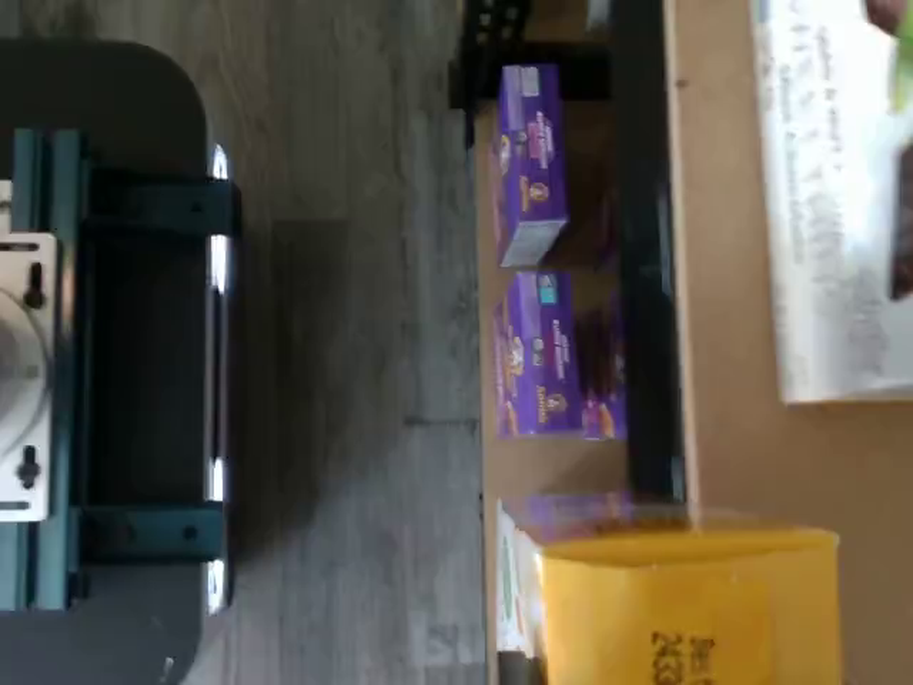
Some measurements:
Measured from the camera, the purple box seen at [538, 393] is 72 centimeters away.
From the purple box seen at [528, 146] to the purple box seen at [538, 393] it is 22 centimeters.
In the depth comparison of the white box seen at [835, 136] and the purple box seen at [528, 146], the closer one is the white box.
